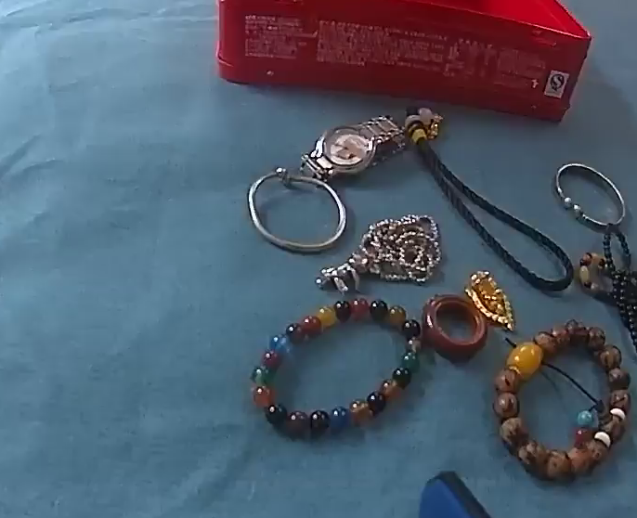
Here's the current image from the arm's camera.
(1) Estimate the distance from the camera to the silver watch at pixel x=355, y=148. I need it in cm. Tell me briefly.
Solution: Close to 29.7 cm.
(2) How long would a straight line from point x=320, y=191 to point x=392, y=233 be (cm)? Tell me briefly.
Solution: Approximately 4.2 cm.
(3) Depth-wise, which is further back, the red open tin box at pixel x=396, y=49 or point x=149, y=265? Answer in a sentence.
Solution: The red open tin box at pixel x=396, y=49 is the farther one.
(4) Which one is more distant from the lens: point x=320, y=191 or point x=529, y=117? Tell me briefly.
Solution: Point x=529, y=117 is farther.
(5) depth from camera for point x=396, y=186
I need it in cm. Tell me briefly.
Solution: The depth is 29.8 cm.
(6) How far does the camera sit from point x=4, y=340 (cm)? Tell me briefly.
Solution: I'd estimate 20.1 cm.
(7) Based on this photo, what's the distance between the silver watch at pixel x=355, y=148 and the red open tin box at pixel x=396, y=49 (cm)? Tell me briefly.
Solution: ~8.7 cm
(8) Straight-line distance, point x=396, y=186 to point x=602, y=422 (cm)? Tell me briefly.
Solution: Estimated: 15.5 cm.
